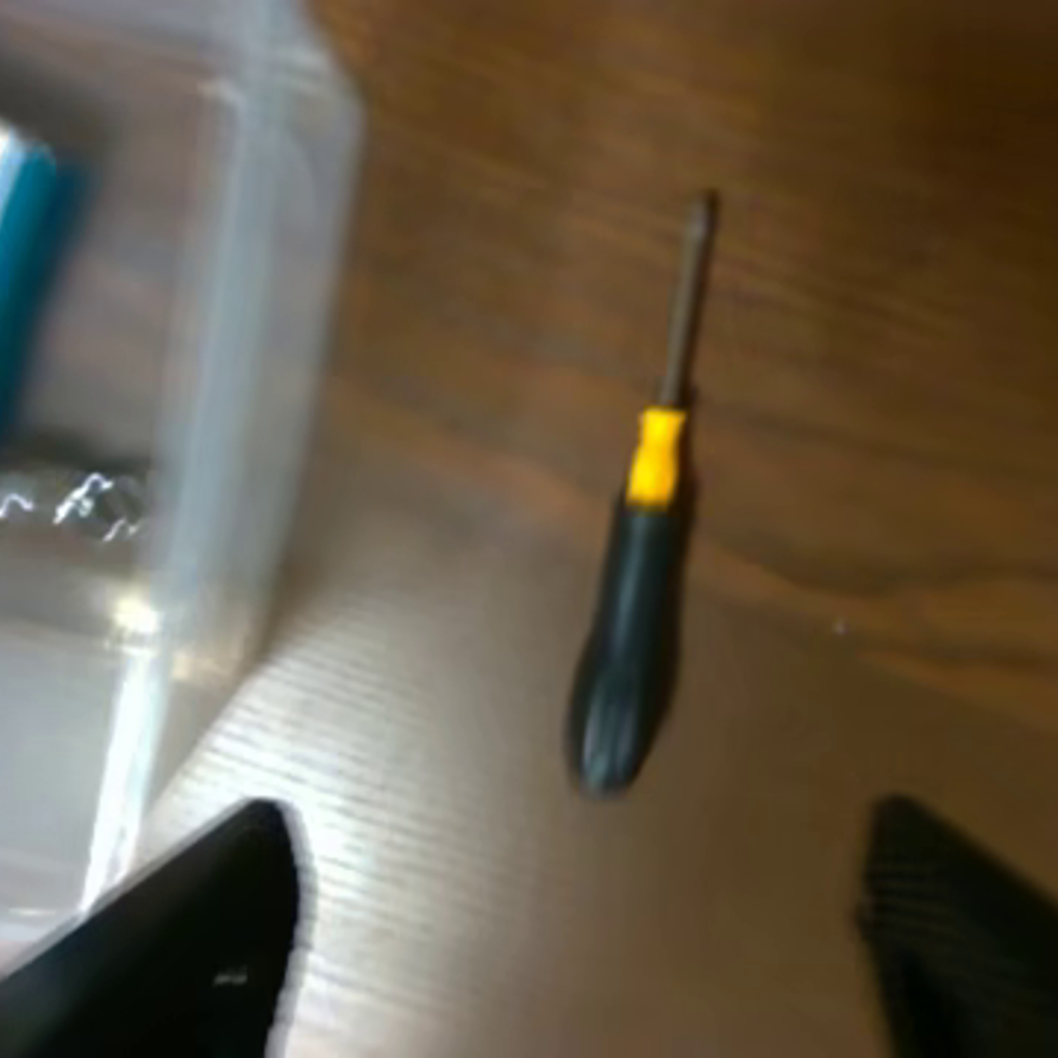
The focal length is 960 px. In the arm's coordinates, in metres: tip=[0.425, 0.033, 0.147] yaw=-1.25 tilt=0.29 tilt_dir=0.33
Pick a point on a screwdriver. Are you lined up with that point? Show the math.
Screwdriver: at (627, 659)
Going straight down, the gripper lands at: (569, 571)
Gap right in the picture ≈ 0.015 m
Gap up in the picture ≈ -0.020 m
Picture right, in the arm's axes = (cos(yaw), sin(yaw)) = (cos(-1.25), sin(-1.25)) = (0.315, -0.949)
Picture up, in the arm's axes = (-sin(yaw), cos(yaw)) = (0.949, 0.315)
Move = gap right * picture right + gap up * picture up = 0.015 * (0.315, -0.949) + (-0.020) * (0.949, 0.315) = (-0.014, -0.021) m
Target = tip + move = (0.425, 0.033) + (-0.014, -0.021) = (0.411, 0.012) m
Length of the move = sqrt((-0.014)^2 + (-0.021)^2) = 0.025 m
Lined up (within 0.02 m)? 0.025 >= 0.02, so no
